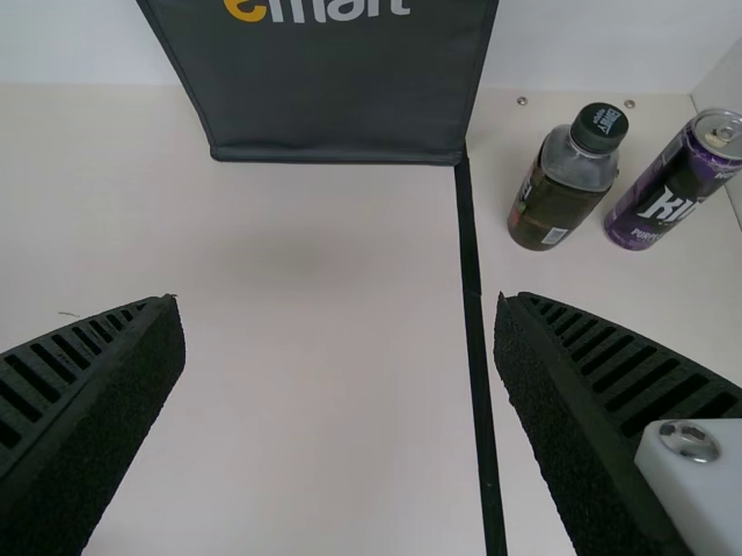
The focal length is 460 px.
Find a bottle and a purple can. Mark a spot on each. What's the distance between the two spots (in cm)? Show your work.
Bottle: at (566, 177), depth ≈ 38.6 cm
Purple can: at (677, 180), depth ≈ 39.5 cm
Difference across the image ≈ 10.2 cm
Depth difference = 39.5 − 38.6 = 0.9 cm
Straight-line distance = √(difference across the image² + depth difference²) = √(10.2² + 0.9²) = 10.2 cm
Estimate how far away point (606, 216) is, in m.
0.506
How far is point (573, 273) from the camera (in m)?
0.484
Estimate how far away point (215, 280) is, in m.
0.476
